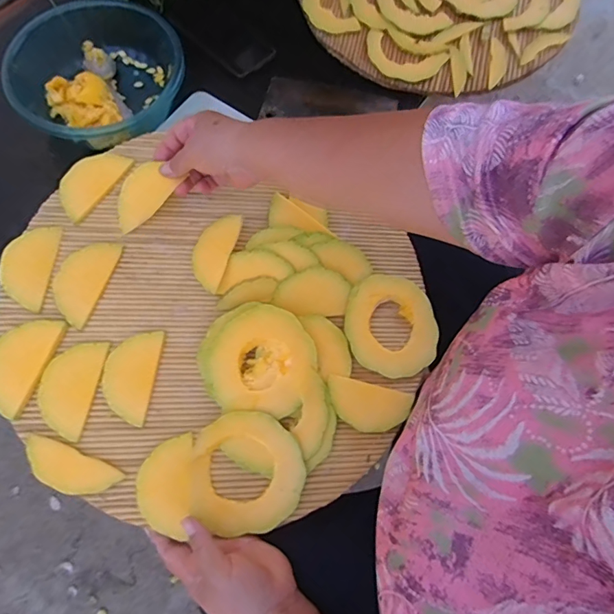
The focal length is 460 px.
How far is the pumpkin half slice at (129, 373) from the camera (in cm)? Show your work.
Edges: (157, 331), (135, 426)
Real size ≈ 10.2 cm
Size in pixels = √((157 − 135)² + (426 − 331)²) = 98 px
Depth = focal length × real size ÷ size in pixels = 460 × 10.2 ÷ 98 = 47.9 cm
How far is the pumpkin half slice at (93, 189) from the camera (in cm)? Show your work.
Edges: (131, 158), (72, 221)
Real size ≈ 9.5 cm
Size in pixels = √((131 − 72)² + (221 − 158)²) = 86 px
Depth = focal length × real size ÷ size in pixels = 460 × 9.5 ÷ 86 = 50.8 cm
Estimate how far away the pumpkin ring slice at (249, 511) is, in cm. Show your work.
Edges: (248, 411), (248, 534)
Real size ≈ 12.0 cm
Size in pixels = 534 − 411 = 123 px
Depth = focal length × real size ÷ size in pixels = 460 × 12.0 ÷ 123 = 44.9 cm
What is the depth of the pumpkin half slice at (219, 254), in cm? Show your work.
Edges: (236, 215), (207, 291)
Real size ≈ 8.8 cm
Size in pixels = √((236 − 207)² + (291 − 215)²) = 81 px
Depth = focal length × real size ÷ size in pixels = 460 × 8.8 ÷ 81 = 50.0 cm
